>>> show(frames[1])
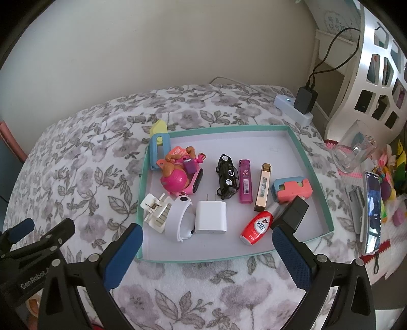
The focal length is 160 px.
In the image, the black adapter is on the right.
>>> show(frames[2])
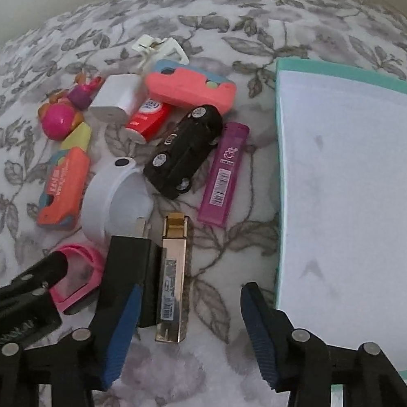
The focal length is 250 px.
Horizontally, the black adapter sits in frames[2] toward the left.
